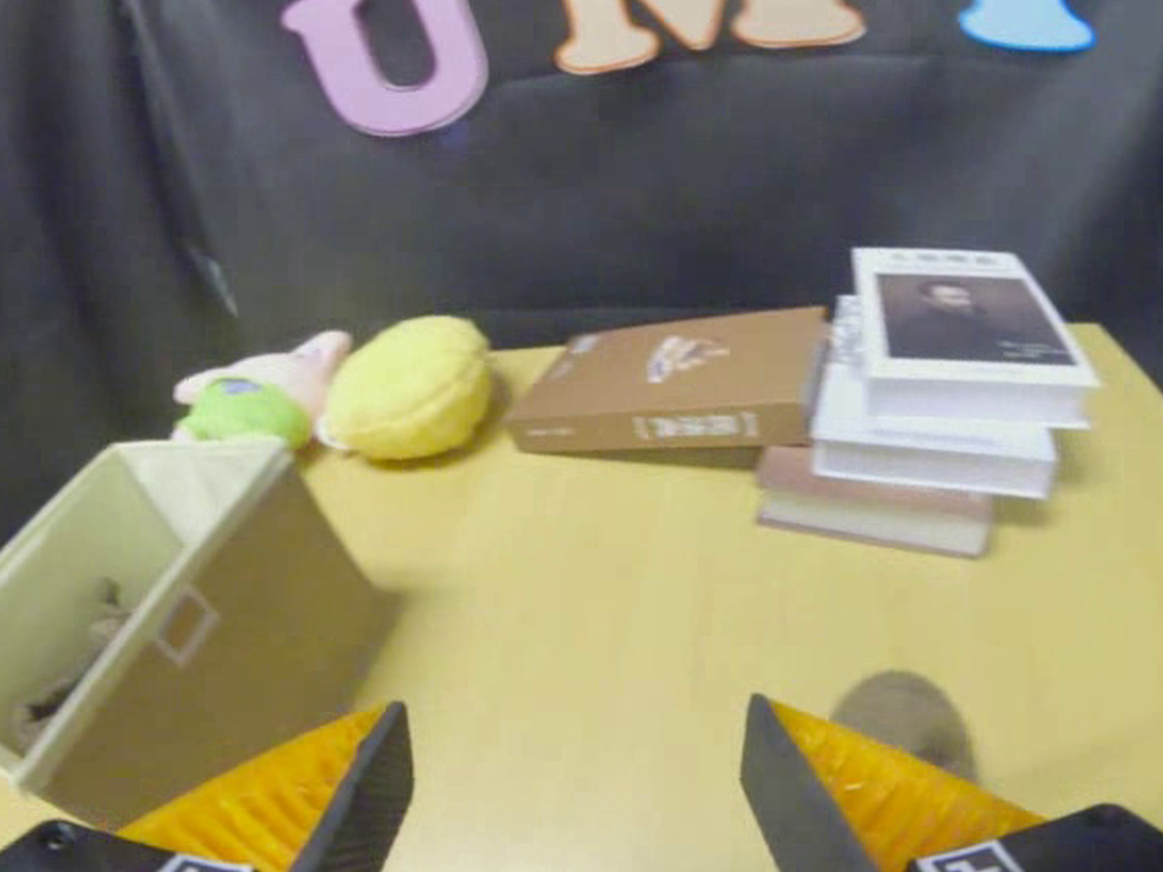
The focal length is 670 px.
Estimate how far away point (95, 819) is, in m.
0.208
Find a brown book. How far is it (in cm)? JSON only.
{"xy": [690, 384], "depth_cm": 53.4}
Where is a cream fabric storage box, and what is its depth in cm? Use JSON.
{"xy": [279, 665], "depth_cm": 35.9}
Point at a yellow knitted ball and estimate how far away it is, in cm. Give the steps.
Position in the image: (415, 378)
Opposite edges: (331, 388), (491, 388)
Apparent size = 491 − 331 = 160 px
True size ≈ 15.3 cm
Depth = focal length × true size / apparent size = 670 × 15.3 / 160 = 64.1 cm
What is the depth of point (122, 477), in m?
0.427
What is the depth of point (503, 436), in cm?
63.2
